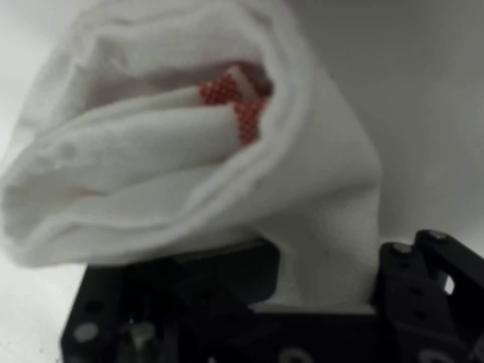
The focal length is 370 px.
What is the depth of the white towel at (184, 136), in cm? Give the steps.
Physical span ≈ 13.4 cm
Endpoints: (22, 112), (379, 166)
Span in pixels = √((379 − 22)² + (166 − 112)²) = 361 px
Distance from the camera = focal length × physical span ÷ span in pixels = 370 × 13.4 ÷ 361 = 13.7 cm
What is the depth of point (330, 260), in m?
0.125
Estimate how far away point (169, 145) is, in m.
0.124
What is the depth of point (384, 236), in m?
0.156
